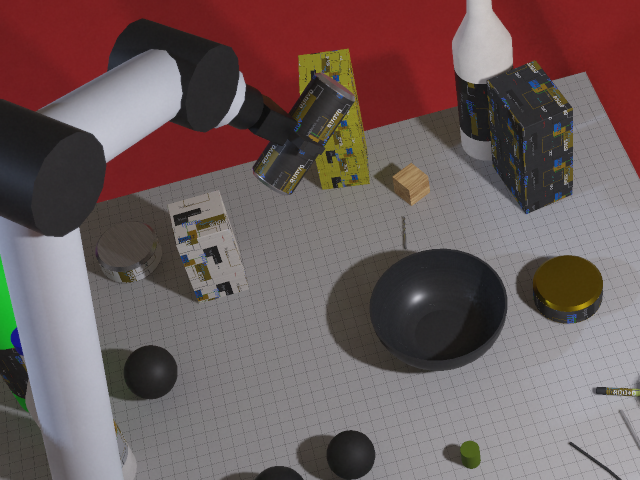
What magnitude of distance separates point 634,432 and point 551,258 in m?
0.248

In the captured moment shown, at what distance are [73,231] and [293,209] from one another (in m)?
0.725

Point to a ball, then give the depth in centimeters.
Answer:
(150,372), 157.8 centimeters

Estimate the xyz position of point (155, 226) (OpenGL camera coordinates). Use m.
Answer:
(-0.227, 0.019, -1.797)

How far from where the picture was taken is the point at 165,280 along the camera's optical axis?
1737 mm

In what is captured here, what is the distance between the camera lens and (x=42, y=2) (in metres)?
3.090

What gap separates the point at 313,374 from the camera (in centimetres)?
161.2

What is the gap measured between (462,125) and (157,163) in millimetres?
1101

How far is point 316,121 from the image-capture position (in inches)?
55.38

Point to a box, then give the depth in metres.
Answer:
(207, 246), 1.620 metres

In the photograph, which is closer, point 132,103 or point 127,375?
point 132,103

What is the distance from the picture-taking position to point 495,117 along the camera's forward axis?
166.7 centimetres

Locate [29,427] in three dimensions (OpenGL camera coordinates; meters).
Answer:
(-0.363, -0.235, -1.628)

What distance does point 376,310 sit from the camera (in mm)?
1598

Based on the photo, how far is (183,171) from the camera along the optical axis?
8.836ft

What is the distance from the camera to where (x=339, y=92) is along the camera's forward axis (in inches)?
55.11

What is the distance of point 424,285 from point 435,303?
0.087 ft

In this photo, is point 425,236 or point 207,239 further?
point 425,236

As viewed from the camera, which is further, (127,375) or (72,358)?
(127,375)
